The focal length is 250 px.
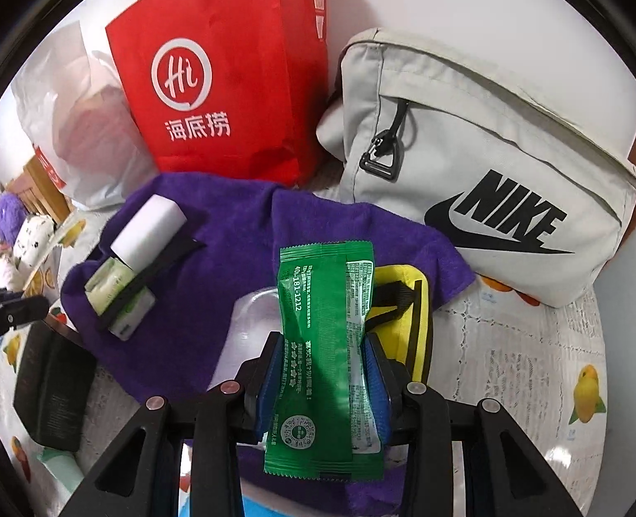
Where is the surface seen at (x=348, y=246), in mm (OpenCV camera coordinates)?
(17, -7, 142)

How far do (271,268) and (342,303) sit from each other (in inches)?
4.06

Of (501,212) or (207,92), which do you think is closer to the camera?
(501,212)

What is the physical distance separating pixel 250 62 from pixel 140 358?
0.262 metres

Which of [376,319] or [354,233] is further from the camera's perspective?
[354,233]

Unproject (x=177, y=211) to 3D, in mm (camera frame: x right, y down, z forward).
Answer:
(-144, -50, 231)

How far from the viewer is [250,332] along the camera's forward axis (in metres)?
0.159

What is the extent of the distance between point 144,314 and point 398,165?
245mm

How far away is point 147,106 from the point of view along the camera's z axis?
0.695 ft

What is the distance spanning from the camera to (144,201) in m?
0.256

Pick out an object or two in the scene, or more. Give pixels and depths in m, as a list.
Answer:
- grey Nike bag (483,159): 0.142 m
- yellow pouch (413,324): 0.134 m
- green sachet (324,357): 0.107 m

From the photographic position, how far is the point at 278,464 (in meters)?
0.083

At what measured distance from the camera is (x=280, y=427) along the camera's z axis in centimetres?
9.3

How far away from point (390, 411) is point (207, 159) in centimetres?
29.4

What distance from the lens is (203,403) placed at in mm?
65

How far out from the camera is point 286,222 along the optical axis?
210 mm

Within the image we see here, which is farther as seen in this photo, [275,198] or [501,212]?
[275,198]

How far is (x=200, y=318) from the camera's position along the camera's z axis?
18.8 centimetres
